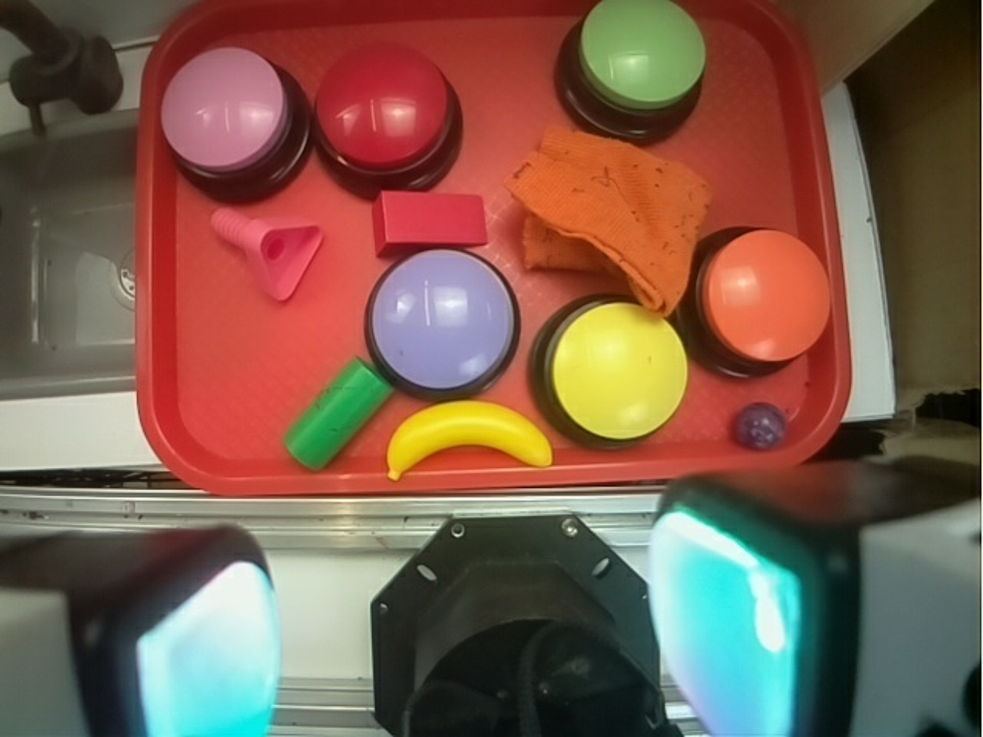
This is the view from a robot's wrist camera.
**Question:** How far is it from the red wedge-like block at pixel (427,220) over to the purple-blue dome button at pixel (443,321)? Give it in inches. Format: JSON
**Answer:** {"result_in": 2.6}

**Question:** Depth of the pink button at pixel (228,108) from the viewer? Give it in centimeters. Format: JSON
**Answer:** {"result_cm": 26.2}

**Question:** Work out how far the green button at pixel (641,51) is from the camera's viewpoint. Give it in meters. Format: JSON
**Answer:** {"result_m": 0.270}

